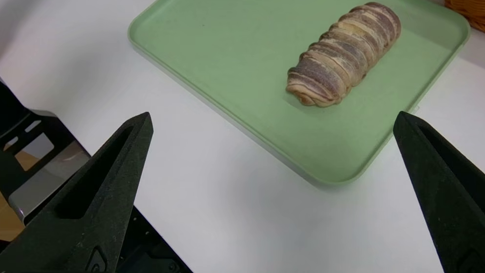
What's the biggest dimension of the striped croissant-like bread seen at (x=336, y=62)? It measures roughly 5.8 inches.
